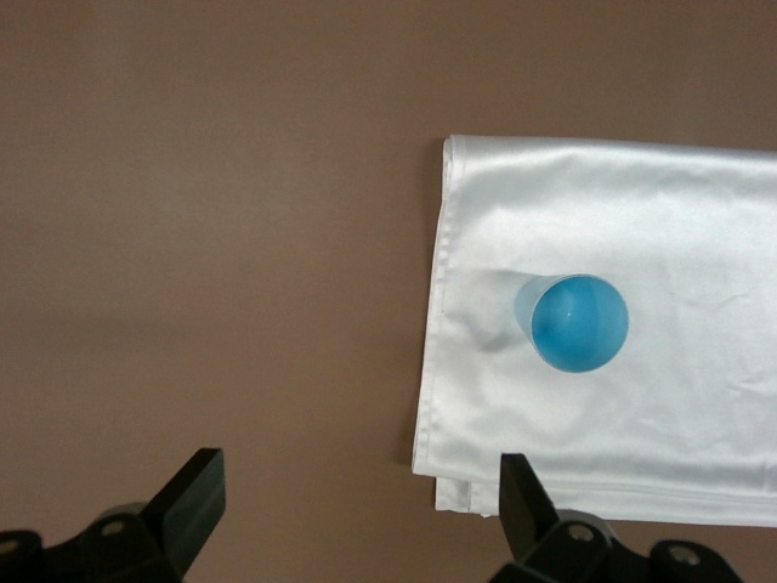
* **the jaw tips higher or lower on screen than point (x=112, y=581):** Higher.
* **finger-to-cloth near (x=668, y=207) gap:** 0.392 meters.
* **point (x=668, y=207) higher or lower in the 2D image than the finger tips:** Higher.
